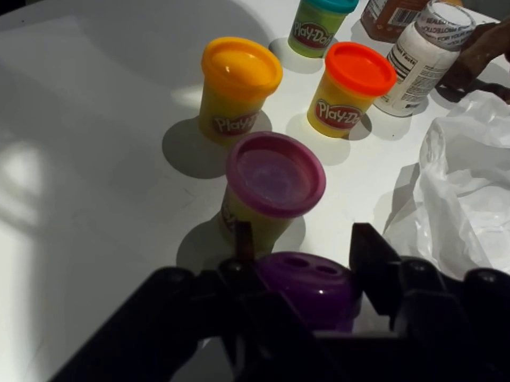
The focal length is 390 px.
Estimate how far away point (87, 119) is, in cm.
25.5
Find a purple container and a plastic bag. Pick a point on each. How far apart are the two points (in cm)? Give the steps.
Purple container: pixel (314, 283), depth ≈ 13.8 cm
Plastic bag: pixel (484, 215), depth ≈ 27.3 cm
Difference in the image plane ≈ 14.8 cm
Depth difference = 27.3 - 13.8 = 13.5 cm
Total distance = sqrt(difference in the image plane^2 + depth difference^2) = sqrt(14.8^2 + 13.5^2) = 20.0 cm
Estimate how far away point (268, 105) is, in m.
0.304
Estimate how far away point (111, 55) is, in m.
0.296
